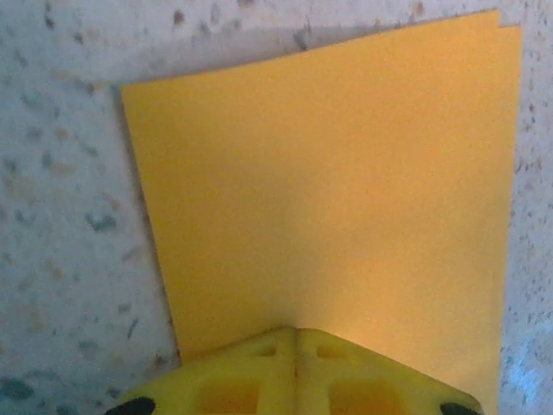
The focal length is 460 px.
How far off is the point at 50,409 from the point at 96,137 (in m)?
0.042

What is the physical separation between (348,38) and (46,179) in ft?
0.186

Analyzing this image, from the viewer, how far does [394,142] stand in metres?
0.100

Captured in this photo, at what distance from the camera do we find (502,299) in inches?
5.63

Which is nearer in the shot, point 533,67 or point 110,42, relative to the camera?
point 110,42

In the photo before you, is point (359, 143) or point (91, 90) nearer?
point (91, 90)

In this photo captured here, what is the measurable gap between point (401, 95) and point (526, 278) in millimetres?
89

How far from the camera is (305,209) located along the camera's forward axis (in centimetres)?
9.1

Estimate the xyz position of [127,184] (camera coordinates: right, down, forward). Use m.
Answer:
(-0.022, -0.003, 0.068)

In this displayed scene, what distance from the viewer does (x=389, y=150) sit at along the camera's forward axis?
0.326ft

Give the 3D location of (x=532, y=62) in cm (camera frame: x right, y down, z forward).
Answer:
(7.0, -3.9, 11.9)

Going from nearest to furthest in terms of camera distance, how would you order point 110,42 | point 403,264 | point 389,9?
point 110,42 → point 389,9 → point 403,264

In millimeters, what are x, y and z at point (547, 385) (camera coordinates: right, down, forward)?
(109, 71, 182)

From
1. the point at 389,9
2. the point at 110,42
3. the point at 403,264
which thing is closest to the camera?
the point at 110,42

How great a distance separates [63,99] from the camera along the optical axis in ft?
0.198

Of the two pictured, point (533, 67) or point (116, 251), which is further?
point (533, 67)

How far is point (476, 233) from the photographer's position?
125mm

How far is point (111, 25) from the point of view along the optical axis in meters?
0.061

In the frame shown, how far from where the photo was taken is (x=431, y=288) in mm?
120

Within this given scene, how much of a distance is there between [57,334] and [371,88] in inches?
2.80

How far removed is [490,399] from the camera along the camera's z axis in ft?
0.506

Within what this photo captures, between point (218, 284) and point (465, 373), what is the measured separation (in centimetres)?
9.8
